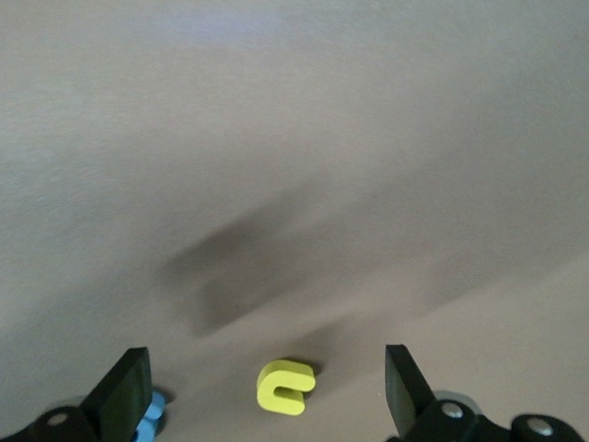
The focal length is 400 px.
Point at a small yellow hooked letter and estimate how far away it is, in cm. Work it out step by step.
Pixel: (286, 386)
Opposite edges: (279, 413), (291, 360)
Size in pixels = √((291 − 279)² + (413 − 360)²) = 54 px
Real size ≈ 2.6 cm
Distance from the camera = focal length × real size / size in pixels = 400 × 2.6 / 54 = 19.3 cm
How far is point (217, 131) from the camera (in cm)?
15.2
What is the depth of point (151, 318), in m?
0.173
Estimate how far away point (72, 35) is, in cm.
13.8
